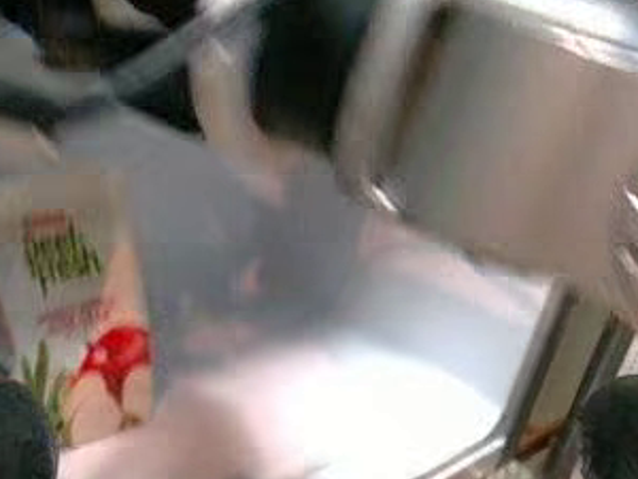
- I'd like to know the distance between the point at (x=103, y=248) and the point at (x=69, y=190). (Unit: inches)
- about 1.1 inches
- How much distance separates the camera from the point at (x=188, y=341) (inches)?
- about 18.2 inches
- Which one's nearer, the point at (x=103, y=248) or the point at (x=375, y=196)?
- the point at (x=375, y=196)
- What depth would a depth sensor at the camera report for the point at (x=475, y=428) (inches)?
- about 18.2 inches
- Does the camera see the point at (x=69, y=190) at a greater distance than the point at (x=381, y=267)? (yes/no)
- no
- Is the point at (x=449, y=309) at less than 8 inches from the camera? (yes/no)
- no
- how far is the point at (x=475, y=428) from the point at (x=381, y=267) in real life
(Unit: inches)
- about 4.2 inches
- How far is the point at (x=375, y=196) from the point at (x=188, y=341) (inches)?
- about 12.1 inches
